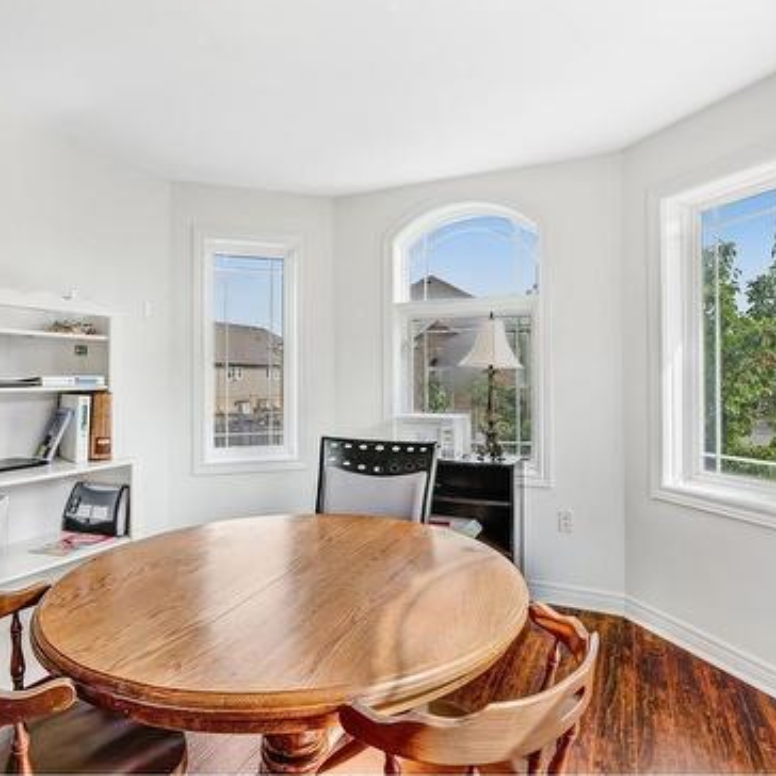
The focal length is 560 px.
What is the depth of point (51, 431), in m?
2.584
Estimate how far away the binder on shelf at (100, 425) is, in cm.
263.5
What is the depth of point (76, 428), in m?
2.592
